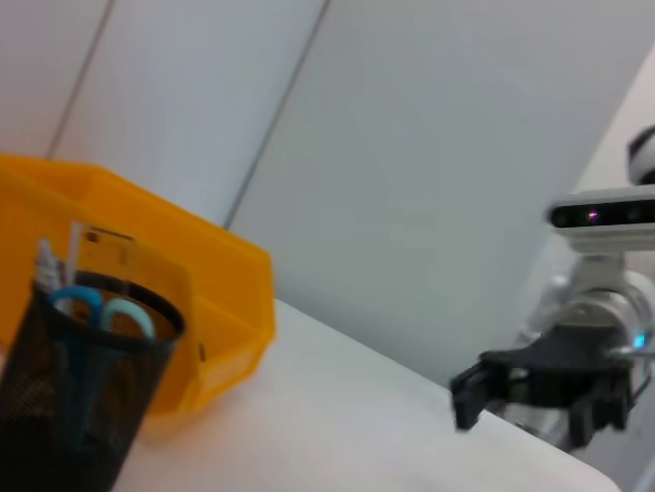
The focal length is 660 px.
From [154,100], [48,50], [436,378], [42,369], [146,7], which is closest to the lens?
[42,369]

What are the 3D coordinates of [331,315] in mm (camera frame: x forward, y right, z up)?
(902, 6, -96)

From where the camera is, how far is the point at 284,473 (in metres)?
0.470

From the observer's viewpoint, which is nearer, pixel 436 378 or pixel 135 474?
pixel 135 474

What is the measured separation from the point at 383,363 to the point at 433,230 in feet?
0.608

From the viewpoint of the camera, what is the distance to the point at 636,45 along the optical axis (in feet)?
2.562

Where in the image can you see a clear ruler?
(103,251)

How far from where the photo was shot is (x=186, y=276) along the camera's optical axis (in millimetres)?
411

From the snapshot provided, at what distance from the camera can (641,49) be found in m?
0.780

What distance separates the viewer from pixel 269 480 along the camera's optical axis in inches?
17.79

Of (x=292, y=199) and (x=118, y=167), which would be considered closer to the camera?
(x=118, y=167)

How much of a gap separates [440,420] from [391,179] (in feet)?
1.042

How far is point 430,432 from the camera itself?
26.08 inches

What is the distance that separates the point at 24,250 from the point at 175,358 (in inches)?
5.28

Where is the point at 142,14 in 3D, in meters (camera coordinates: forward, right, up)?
(0.542, -0.151, 0.189)

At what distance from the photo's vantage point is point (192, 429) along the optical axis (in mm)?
470

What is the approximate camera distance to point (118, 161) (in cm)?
61.5

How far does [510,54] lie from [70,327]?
0.662m
